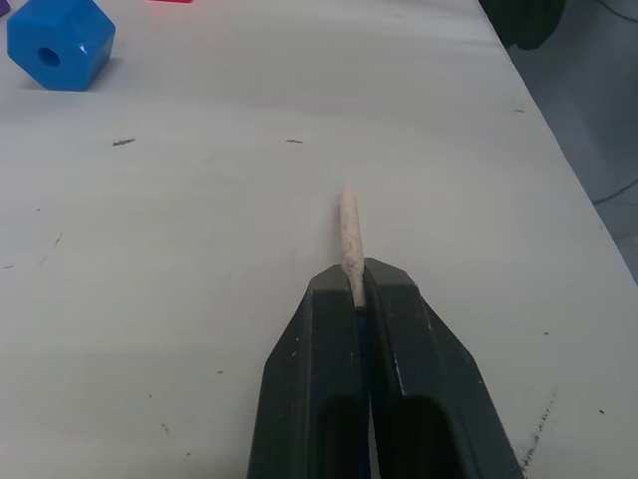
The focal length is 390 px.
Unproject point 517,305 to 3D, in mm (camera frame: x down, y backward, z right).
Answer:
(18, -105, 54)

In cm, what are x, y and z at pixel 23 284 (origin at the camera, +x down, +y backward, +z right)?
(1.3, -10.4, -8.0)

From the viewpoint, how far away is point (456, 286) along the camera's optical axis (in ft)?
0.35

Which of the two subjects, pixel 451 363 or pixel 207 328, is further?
pixel 207 328

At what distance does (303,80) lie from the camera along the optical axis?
17.5 centimetres

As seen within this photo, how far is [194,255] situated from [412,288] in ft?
0.21

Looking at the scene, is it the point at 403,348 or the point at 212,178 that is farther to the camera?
the point at 212,178

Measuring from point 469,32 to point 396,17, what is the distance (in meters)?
0.04

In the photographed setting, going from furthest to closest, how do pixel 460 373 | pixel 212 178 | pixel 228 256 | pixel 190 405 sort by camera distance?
pixel 212 178
pixel 228 256
pixel 190 405
pixel 460 373

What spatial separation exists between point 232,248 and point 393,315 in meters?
0.06

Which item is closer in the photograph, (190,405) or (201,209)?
(190,405)

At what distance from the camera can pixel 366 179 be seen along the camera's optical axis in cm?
13.3

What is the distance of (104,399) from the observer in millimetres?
86

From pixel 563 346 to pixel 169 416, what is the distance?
0.10 metres

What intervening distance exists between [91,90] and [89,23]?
2.6 cm

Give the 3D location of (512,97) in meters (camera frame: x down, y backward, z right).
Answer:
(-0.063, -0.173, 0.087)

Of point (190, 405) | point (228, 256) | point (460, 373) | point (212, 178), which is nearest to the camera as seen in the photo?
point (460, 373)

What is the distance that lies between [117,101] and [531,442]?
18.2cm

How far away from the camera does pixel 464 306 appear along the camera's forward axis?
0.341 ft

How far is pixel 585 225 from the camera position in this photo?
125 millimetres

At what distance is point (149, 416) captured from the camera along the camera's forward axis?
0.277 feet

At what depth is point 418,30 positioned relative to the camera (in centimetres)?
21.6

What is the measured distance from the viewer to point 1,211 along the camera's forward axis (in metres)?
0.12
